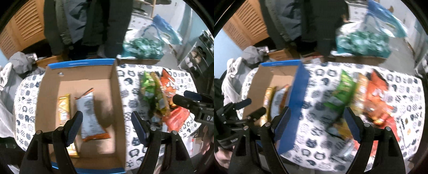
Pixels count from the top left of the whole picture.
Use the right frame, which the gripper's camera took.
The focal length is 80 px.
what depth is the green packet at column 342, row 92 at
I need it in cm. 23.5 cm.
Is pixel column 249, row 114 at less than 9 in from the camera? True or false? True.
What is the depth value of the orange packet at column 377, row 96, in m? 0.202 m.
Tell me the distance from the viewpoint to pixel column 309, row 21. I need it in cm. 39.4 cm.
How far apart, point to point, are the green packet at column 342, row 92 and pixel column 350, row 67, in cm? 12.9 cm.
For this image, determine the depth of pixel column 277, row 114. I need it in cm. 24.4 cm.
